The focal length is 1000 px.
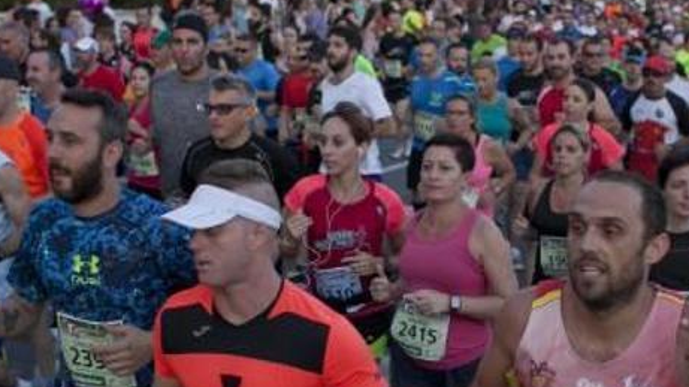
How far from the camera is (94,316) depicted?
3533 mm

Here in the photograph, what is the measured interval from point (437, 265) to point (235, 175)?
1.70 meters

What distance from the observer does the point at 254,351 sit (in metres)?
2.81

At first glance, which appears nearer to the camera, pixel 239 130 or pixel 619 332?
pixel 619 332

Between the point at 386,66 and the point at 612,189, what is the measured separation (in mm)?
10860

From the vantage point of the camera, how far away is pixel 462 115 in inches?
257

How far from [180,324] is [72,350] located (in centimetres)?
86

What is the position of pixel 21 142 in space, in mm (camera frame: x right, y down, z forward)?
(-1836, -291, 5672)

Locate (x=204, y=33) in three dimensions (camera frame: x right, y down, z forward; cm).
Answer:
(-95, -108, 670)

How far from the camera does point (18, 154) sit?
5630mm

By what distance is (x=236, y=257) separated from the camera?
2790 mm

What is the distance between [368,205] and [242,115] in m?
0.91

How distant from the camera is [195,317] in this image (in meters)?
2.89

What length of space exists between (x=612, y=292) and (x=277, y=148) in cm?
312

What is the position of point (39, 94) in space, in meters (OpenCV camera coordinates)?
(-2.41, -0.78, 7.84)

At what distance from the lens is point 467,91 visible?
325 inches

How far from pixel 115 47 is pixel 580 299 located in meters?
11.1

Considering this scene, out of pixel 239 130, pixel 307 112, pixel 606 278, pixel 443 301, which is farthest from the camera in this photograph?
pixel 307 112

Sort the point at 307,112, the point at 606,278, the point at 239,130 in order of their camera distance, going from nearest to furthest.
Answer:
1. the point at 606,278
2. the point at 239,130
3. the point at 307,112

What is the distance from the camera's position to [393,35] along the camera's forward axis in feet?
50.8

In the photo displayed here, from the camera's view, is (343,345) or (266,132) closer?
(343,345)

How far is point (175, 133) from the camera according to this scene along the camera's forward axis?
6.40 m
